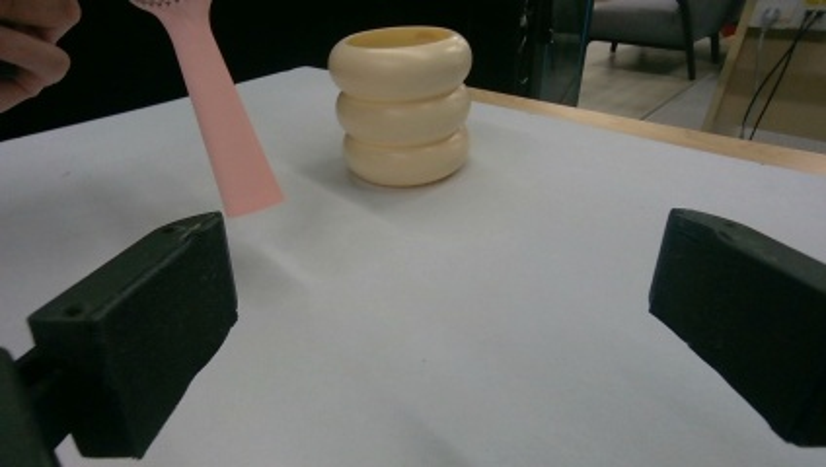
Please work out how wide the cup is. Best guess: 98 mm.
The brush handle is how far from the camera? 214 mm from the camera.
Say how far the cup near [402, 104] is from the brush handle near [228, 125]. approx 118 mm
